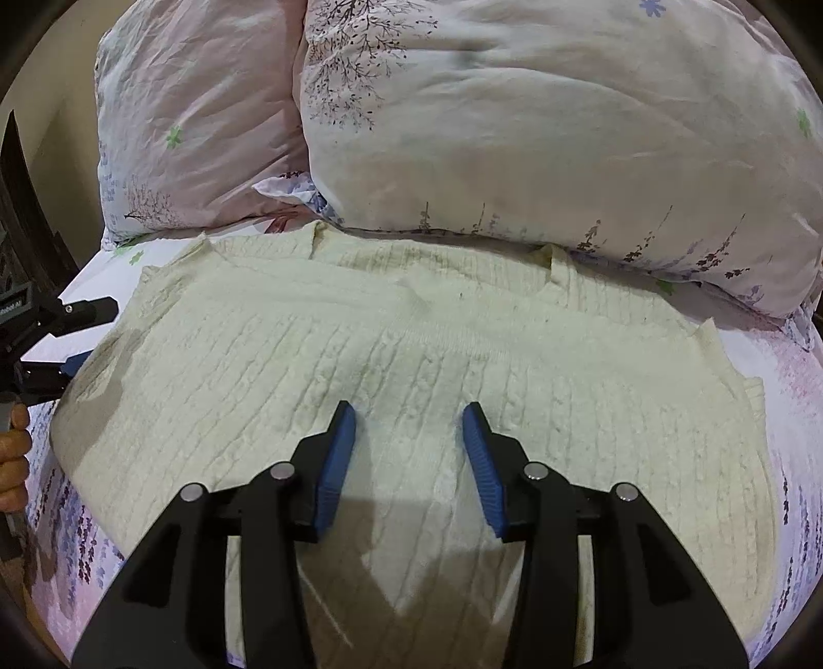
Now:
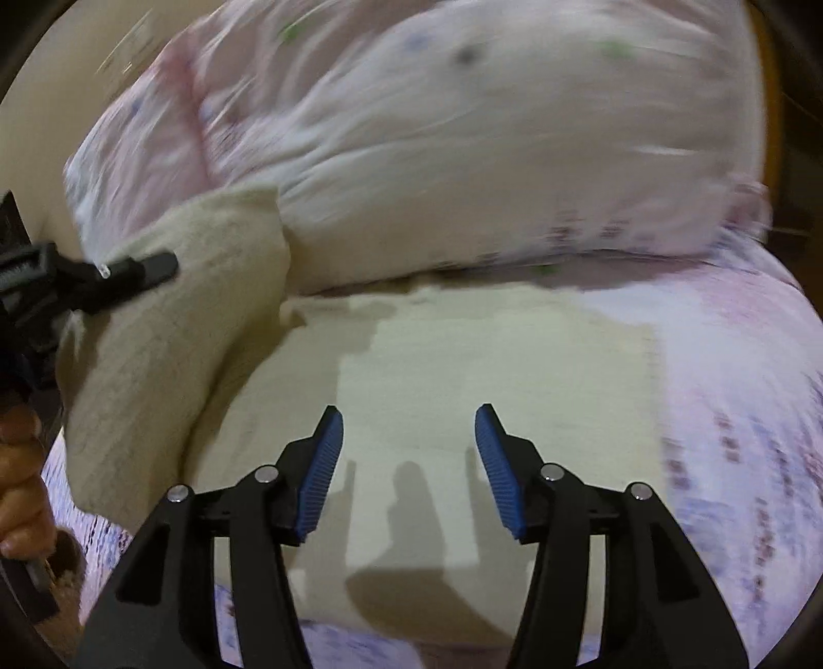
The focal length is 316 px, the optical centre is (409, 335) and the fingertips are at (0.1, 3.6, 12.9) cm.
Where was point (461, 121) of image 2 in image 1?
[683, 106]
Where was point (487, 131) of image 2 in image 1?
[703, 132]
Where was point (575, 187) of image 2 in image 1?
[741, 225]
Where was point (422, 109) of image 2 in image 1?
[649, 71]
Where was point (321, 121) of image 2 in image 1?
[509, 22]
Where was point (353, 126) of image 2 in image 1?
[558, 46]
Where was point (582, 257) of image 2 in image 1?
[695, 285]
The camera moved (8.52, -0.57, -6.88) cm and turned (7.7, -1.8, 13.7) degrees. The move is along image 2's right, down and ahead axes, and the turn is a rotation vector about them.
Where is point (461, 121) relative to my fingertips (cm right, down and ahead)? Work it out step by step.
Same point in image 1: (683, 106)
Lens distortion: too large to triangulate
Estimated depth ≈ 16.5 cm
Right of the camera ≈ 3.3 cm
Down from the camera ≈ -13.6 cm
From the fingertips = (right, down, depth) - fingertips = (3.3, -13.6, 16.5) - (0.1, 3.6, 12.9) = (3.2, -17.2, 3.6) cm
Between the fingers? no
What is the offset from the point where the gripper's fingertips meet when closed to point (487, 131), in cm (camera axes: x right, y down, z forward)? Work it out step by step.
Same point in image 1: (703, 132)
Lens distortion: too large to triangulate
Estimated depth ≈ 16.5 cm
Right of the camera ≈ 4.9 cm
Down from the camera ≈ -12.9 cm
From the fingertips = (right, down, depth) - fingertips = (4.9, -12.9, 16.5) - (0.1, 3.6, 12.9) = (4.8, -16.5, 3.6) cm
Between the fingers? no
